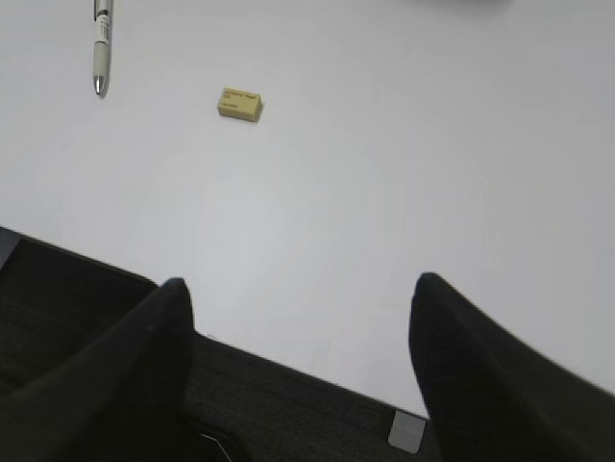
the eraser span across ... 0.9 in
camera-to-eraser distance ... 15.0 in
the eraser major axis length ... 1.4 in
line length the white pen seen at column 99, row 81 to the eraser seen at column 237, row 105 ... 4.8 in
